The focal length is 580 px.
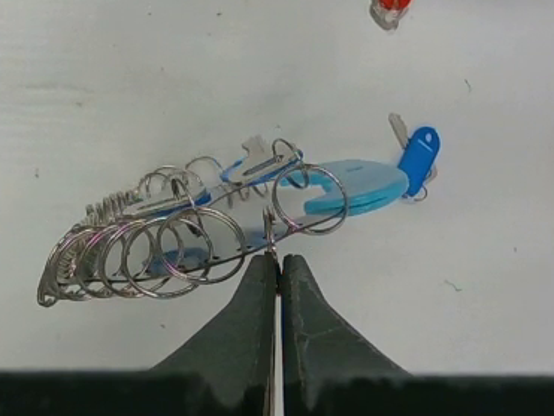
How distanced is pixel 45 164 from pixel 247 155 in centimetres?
10.4

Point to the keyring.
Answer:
(184,236)

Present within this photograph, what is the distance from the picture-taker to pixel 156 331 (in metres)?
0.32

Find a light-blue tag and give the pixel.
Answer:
(351, 190)

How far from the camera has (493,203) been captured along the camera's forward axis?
1.312 feet

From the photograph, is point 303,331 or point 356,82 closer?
point 303,331

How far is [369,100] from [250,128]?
0.256 feet

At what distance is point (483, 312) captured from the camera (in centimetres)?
41.3

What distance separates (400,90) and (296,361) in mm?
298

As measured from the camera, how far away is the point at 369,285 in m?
0.37

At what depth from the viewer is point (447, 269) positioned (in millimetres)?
394

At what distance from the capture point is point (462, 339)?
40.9 cm

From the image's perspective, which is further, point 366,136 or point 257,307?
point 366,136

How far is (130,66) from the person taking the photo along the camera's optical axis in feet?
0.96

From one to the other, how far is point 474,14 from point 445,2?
0.078 ft

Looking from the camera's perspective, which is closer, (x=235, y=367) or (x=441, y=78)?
(x=235, y=367)

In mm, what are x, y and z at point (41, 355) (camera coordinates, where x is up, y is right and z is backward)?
(-76, -121, -300)

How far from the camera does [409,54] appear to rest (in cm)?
35.5

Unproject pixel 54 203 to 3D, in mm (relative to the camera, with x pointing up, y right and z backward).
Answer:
(2, -110, -291)
